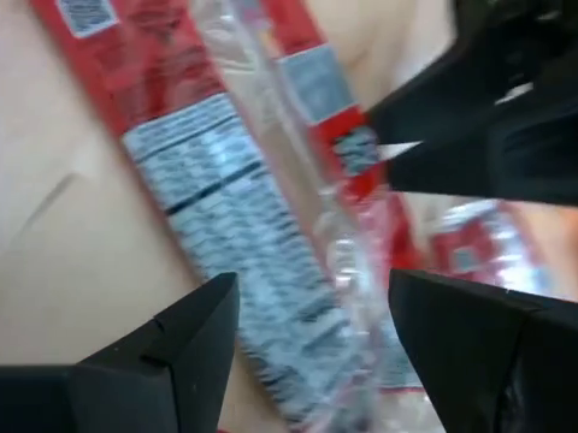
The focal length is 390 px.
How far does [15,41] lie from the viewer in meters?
0.107

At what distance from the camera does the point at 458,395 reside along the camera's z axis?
0.073m

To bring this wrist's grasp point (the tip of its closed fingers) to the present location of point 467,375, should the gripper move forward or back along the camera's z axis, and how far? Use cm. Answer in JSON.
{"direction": "back", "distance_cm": 4.0}

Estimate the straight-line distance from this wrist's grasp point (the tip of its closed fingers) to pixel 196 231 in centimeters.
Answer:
4.3

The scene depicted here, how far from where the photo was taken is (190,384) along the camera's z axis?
0.065m

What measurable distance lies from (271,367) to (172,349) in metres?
0.078

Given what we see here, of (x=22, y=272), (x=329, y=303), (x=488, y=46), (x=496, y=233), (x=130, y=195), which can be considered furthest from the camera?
(x=496, y=233)

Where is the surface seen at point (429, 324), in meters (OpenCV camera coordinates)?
(0.030, 0.023, 0.083)

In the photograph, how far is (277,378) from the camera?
0.133 meters

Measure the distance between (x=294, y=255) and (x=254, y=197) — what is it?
2.5 cm

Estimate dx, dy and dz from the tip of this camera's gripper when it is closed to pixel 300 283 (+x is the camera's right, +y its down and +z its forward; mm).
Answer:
(-3, 4, 31)

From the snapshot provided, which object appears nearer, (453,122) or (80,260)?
(80,260)

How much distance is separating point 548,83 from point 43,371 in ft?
0.508

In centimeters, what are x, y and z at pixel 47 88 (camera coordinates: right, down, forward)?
(-7.0, -3.7, 11.1)

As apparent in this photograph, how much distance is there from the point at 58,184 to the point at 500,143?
5.61 inches

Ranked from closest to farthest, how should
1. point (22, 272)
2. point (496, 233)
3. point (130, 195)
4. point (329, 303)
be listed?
1. point (22, 272)
2. point (130, 195)
3. point (329, 303)
4. point (496, 233)

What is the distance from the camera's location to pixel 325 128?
0.535 feet

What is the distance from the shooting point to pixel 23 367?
0.035 meters

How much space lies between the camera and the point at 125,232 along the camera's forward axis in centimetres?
11.7

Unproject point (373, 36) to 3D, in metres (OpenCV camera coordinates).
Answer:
(0.048, -0.103, 0.225)

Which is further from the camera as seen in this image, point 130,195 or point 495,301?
point 130,195

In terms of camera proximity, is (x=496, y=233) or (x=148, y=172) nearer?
(x=148, y=172)

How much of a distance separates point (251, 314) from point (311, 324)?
0.95 inches

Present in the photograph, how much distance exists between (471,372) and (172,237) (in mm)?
93

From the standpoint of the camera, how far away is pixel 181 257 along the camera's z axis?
127mm

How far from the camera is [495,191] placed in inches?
5.71

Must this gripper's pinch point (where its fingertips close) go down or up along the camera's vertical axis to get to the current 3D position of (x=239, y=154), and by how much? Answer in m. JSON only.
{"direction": "up", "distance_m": 0.042}
